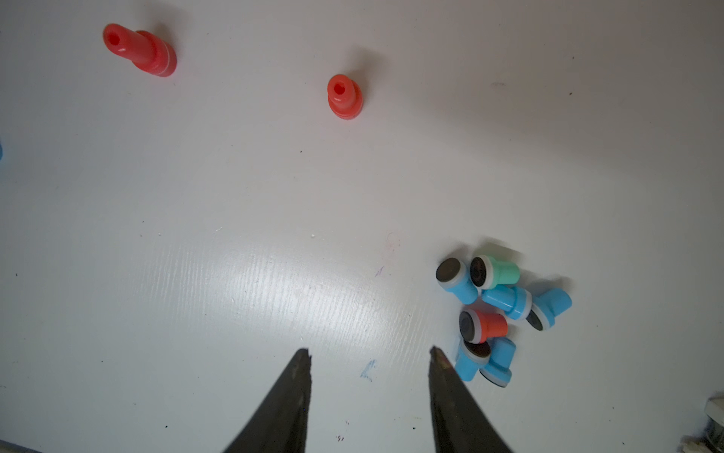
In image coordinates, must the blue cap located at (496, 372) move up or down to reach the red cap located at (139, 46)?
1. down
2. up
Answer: 2. up
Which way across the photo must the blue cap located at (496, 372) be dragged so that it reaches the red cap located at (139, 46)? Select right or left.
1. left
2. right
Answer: 1. left
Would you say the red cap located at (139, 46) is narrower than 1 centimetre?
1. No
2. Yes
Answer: 1. No
